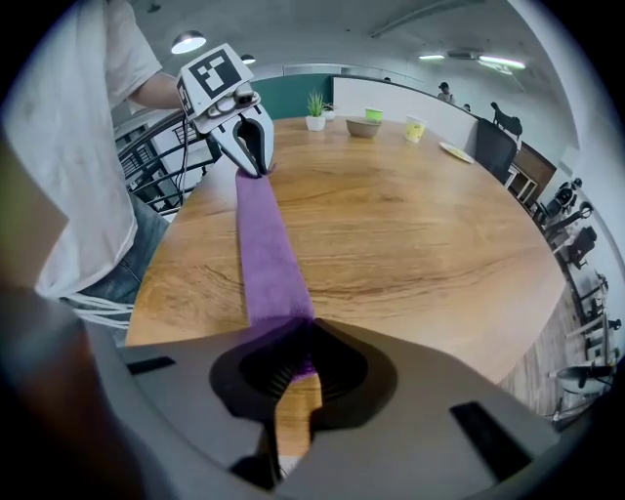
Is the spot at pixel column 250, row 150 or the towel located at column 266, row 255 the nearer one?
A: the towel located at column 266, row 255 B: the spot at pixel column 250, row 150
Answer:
A
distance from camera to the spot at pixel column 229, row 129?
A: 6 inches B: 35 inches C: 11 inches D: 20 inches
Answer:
A
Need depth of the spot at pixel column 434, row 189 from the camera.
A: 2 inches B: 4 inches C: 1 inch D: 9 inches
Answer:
D
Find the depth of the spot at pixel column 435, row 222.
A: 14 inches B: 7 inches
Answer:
B
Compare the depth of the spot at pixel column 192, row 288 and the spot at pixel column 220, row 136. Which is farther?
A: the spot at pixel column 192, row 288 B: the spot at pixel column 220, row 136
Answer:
B
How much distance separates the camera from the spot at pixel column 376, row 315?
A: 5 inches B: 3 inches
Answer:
A
